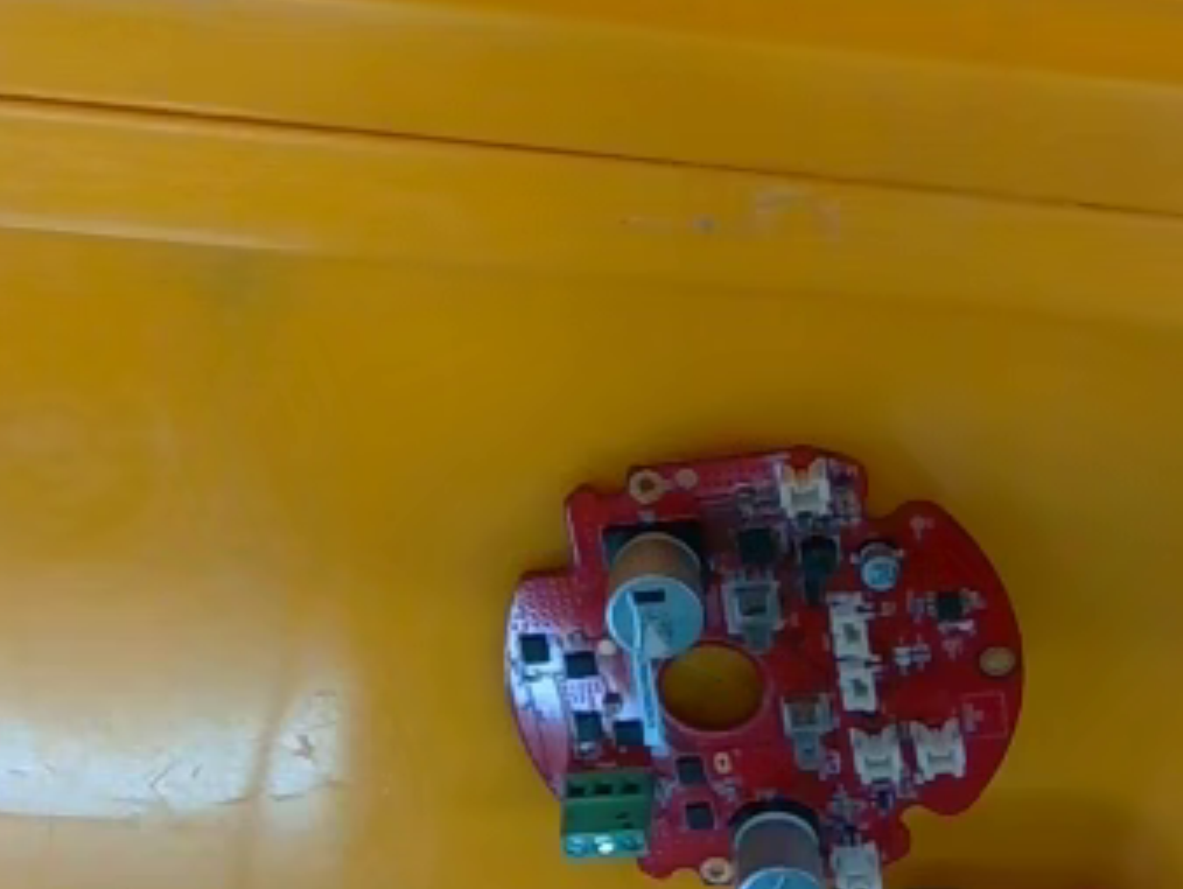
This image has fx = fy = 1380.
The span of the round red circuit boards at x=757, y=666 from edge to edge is 9.3 centimeters.
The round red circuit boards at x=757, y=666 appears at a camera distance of 24.6 centimeters.
